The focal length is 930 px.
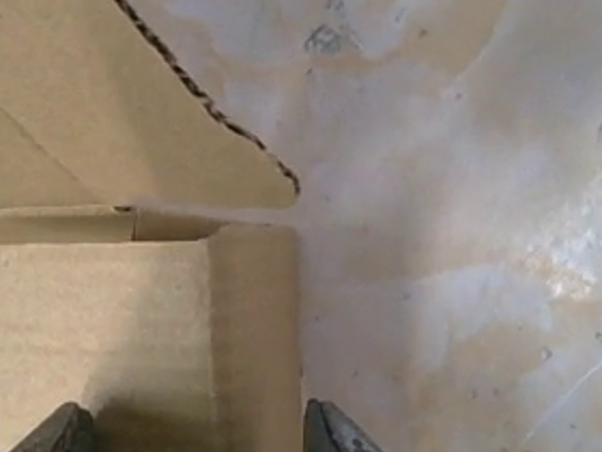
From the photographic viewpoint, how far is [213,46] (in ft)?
0.645

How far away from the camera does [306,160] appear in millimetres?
187

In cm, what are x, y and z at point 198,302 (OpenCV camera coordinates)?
(-1.5, 1.1, 13.5)

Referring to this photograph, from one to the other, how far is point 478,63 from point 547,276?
1.56 inches

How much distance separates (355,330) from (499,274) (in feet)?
0.100

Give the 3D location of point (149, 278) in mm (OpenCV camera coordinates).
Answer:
(-23, 8, 139)

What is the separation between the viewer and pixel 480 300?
0.171 meters

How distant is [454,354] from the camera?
0.173 metres

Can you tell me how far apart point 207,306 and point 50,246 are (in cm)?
3.1

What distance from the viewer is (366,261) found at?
0.181 meters

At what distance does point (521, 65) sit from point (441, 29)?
1.6 centimetres

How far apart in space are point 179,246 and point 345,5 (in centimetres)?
6.9

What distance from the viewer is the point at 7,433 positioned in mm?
153

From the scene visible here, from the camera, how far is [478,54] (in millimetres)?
170

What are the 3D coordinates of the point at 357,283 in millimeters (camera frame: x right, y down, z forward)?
(11, 11, 182)

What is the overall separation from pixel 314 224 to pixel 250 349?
0.046 metres

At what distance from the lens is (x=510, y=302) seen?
16.8 cm

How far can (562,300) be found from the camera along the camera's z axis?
0.538 ft
